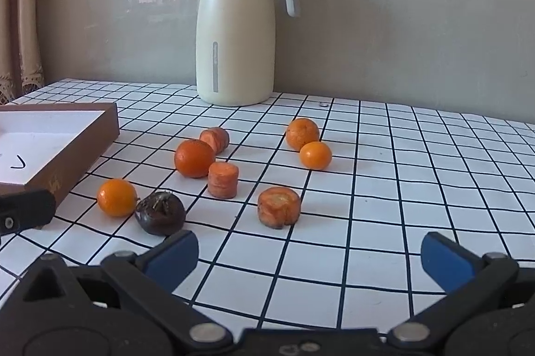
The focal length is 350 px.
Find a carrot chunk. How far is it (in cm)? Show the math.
Location: (279, 205)
Edge pixels: (257, 207), (300, 207)
Apparent size = 300 - 257 = 43 px
True size ≈ 3.6 cm
Depth = focal length × true size / apparent size = 350 × 3.6 / 43 = 29.3 cm
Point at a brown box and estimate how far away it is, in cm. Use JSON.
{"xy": [41, 139], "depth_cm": 38.6}
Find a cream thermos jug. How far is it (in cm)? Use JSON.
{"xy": [236, 24], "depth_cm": 49.5}
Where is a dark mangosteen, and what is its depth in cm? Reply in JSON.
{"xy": [160, 213], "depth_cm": 25.5}
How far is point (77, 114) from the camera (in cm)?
40.7
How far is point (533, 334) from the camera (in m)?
0.05
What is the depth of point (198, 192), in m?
0.32
